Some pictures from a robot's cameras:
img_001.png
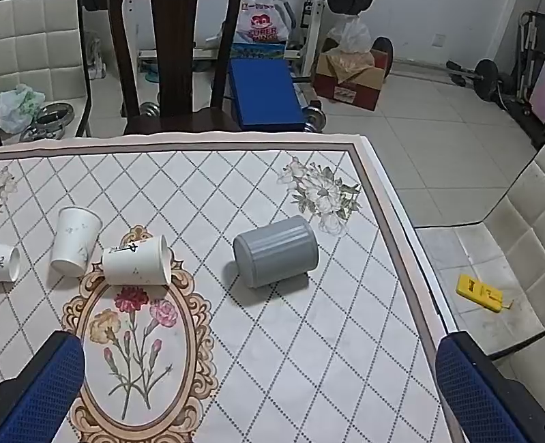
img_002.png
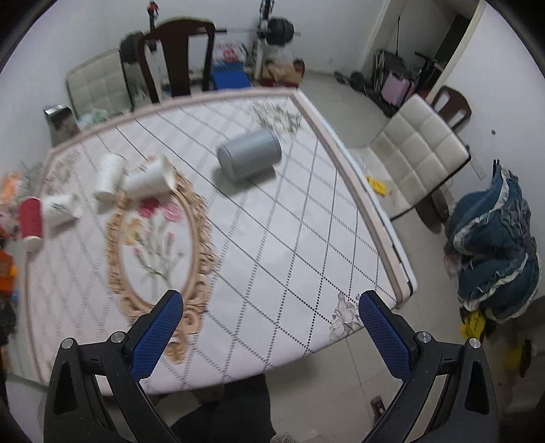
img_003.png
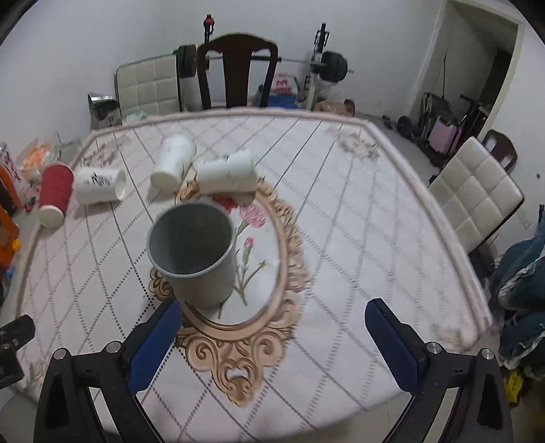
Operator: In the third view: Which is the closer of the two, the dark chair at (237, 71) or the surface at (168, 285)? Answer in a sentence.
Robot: Looking at the dark chair at (237, 71) and the surface at (168, 285), the camera sits closer to the surface at (168, 285).
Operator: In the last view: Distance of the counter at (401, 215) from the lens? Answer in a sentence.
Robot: From where the picture was taken, the counter at (401, 215) is about 15.3 inches away.
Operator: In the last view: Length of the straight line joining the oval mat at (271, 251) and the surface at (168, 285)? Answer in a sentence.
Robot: A string stretched from the oval mat at (271, 251) to the surface at (168, 285) would measure 5.8 inches.
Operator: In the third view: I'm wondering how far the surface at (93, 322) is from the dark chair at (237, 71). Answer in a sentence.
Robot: From the dark chair at (237, 71) to the surface at (93, 322) it is 47.4 inches.
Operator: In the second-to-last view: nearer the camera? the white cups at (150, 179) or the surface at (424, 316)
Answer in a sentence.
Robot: In the depth comparison of the white cups at (150, 179) and the surface at (424, 316), the closer one is the white cups at (150, 179).
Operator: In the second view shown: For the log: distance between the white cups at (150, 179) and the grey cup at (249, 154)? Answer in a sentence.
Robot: The grey cup at (249, 154) lies at a distance from the white cups at (150, 179) of about 7.3 inches.
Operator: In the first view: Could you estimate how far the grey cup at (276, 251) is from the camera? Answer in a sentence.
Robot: From the lens, the grey cup at (276, 251) is about 22.8 inches away.
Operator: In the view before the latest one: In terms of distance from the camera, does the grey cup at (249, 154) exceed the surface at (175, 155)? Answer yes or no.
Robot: No.
